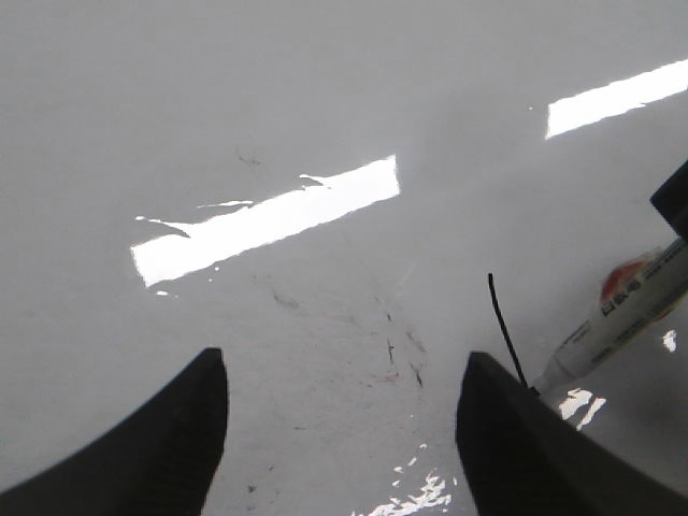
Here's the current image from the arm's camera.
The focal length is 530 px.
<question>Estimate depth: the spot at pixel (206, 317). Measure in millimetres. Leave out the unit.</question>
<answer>220</answer>
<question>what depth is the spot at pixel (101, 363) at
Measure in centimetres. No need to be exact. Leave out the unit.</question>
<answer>20</answer>
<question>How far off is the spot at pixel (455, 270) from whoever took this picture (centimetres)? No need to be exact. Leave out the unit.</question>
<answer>26</answer>
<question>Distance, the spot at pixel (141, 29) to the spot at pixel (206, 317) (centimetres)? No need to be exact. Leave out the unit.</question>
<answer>16</answer>
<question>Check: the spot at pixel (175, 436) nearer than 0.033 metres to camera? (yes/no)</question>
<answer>no</answer>
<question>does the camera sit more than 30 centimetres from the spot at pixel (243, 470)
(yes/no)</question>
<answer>no</answer>
